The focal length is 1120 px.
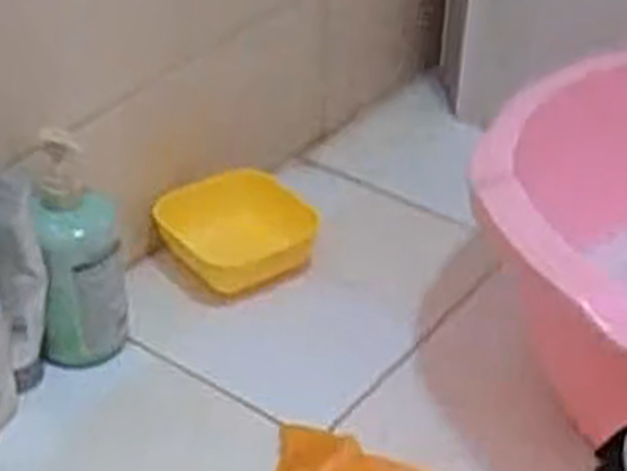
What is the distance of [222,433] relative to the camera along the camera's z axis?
0.768m

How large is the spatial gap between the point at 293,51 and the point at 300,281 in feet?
1.278

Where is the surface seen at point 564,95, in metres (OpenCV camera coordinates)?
(0.199, -0.111, 0.902)

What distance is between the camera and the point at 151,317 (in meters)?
0.911

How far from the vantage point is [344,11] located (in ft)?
3.835

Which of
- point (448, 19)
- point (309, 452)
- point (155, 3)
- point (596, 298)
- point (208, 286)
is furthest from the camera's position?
point (448, 19)

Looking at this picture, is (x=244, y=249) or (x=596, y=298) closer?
(x=596, y=298)

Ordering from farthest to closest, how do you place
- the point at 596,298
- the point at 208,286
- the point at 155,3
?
the point at 155,3 → the point at 208,286 → the point at 596,298

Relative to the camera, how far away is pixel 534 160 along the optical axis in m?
0.947

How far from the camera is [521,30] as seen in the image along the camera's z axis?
4.494 feet

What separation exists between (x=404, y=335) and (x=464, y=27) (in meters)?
0.562

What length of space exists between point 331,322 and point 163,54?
0.419 meters

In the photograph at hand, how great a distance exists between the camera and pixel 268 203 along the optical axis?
0.928 metres

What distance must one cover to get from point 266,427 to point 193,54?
0.528m

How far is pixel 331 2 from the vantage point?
1.142 meters

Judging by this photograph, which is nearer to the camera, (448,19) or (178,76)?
(178,76)

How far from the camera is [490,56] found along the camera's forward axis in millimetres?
1402

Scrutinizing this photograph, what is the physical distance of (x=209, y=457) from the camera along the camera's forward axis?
758 millimetres

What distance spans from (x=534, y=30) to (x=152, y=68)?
1.584 feet

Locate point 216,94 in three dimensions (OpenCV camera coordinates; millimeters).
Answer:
(-108, -155, 1234)

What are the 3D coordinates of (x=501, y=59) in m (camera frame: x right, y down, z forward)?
(0.234, -0.220, 1.417)

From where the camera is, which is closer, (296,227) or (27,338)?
(27,338)

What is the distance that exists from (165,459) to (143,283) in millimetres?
189
